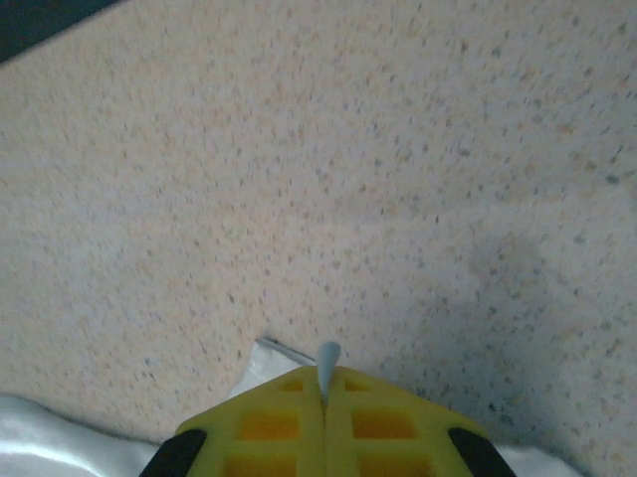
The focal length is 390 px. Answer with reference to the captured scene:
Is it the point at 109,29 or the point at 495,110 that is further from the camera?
the point at 109,29

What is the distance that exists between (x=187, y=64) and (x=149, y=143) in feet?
0.186

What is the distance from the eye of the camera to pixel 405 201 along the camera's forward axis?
0.608 feet

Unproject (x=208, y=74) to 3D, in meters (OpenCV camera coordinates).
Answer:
(-0.069, -0.104, 0.239)

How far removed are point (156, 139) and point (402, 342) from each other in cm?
19.9

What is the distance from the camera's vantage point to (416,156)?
184mm

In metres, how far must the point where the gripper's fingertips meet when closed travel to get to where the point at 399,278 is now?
0.100

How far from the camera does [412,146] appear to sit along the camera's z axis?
185 mm

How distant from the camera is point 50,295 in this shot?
291 millimetres

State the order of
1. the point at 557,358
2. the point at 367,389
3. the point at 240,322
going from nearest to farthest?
the point at 367,389, the point at 557,358, the point at 240,322

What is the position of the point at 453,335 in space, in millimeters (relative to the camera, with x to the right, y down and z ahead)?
(60, 42, 173)

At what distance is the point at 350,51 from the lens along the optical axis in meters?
0.201

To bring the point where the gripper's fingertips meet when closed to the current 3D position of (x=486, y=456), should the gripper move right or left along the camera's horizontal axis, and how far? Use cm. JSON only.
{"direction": "right", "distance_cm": 2.3}

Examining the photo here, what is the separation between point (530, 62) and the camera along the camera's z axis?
0.166m

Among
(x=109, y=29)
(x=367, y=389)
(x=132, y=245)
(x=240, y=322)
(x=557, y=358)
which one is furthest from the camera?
(x=109, y=29)

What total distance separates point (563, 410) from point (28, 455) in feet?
1.172

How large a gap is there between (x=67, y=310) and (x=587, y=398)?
0.318m

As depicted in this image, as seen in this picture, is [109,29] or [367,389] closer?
[367,389]

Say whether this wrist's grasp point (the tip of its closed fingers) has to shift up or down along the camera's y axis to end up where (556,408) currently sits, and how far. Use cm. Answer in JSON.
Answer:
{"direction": "down", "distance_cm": 3.3}

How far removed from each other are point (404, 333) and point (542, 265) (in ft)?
0.216

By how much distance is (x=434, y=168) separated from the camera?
18.1 cm

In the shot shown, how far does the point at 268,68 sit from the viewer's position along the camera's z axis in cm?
22.1

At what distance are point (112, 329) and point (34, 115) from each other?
0.192 meters

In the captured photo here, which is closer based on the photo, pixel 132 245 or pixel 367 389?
pixel 367 389

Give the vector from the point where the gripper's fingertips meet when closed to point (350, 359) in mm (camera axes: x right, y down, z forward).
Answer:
(14, 23, 99)

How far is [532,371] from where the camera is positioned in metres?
0.160

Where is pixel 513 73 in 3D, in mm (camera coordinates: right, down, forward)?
(84, -74, 169)
